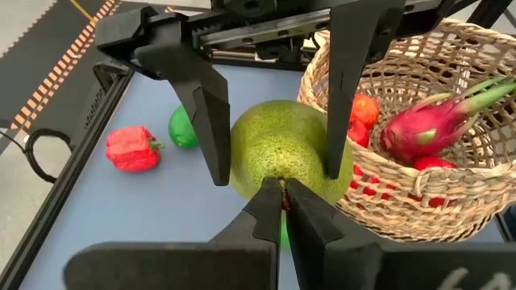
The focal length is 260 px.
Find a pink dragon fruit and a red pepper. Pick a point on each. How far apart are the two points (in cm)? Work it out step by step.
Pink dragon fruit: at (419, 128), depth ≈ 39.7 cm
Red pepper: at (132, 149), depth ≈ 41.8 cm
Offset across the image ≈ 45.1 cm
Depth offset = 41.8 - 39.7 = 2.1 cm
Straight-line distance = √(offset across the image² + depth offset²) = √(45.1² + 2.1²) = 45.1 cm
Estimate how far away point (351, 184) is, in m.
0.322
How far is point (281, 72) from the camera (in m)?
0.624
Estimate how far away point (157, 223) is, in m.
0.413
